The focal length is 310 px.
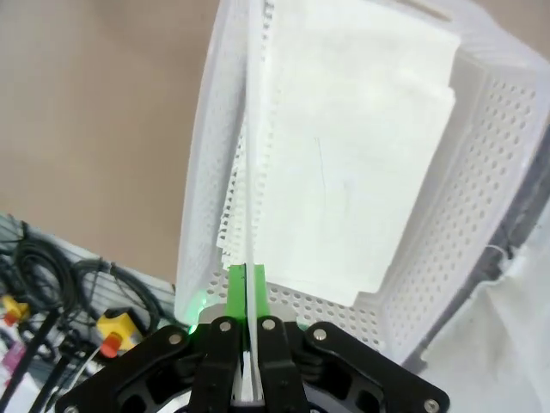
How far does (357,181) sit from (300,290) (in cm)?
12.4

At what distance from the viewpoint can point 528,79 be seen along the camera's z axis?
14.4 centimetres

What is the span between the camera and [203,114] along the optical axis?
0.171m

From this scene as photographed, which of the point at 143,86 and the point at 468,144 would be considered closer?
the point at 468,144

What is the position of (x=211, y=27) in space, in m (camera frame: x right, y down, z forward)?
(-0.050, -0.145, 0.209)

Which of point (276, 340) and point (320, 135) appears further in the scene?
point (320, 135)

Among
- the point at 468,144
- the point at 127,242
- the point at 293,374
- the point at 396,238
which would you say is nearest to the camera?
the point at 293,374

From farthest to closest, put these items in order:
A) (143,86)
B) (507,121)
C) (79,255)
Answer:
1. (79,255)
2. (143,86)
3. (507,121)

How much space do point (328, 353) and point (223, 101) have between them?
166 mm

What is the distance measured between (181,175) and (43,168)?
18.1 centimetres

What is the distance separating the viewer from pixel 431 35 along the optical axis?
177 mm

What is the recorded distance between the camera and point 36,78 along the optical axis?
23.5 centimetres

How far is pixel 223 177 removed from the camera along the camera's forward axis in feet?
0.859

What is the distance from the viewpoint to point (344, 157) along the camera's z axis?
0.802ft

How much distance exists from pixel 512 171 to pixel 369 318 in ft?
0.631

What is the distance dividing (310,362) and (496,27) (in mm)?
198

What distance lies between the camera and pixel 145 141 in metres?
0.259

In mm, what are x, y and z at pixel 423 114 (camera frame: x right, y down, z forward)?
(116, -78, 219)

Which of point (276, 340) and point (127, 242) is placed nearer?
point (276, 340)

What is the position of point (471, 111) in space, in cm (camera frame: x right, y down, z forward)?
(15.5, -8.2, 20.5)

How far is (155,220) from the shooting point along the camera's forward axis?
0.978 ft

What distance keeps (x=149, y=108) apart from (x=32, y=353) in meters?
0.547

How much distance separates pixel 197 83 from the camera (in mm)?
232
